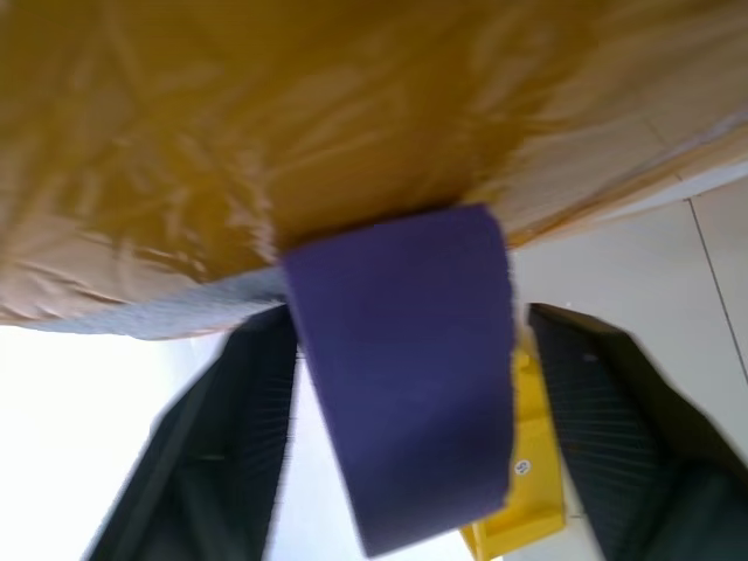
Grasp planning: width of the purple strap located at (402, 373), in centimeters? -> 3.3
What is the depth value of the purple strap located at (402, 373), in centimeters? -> 7.5
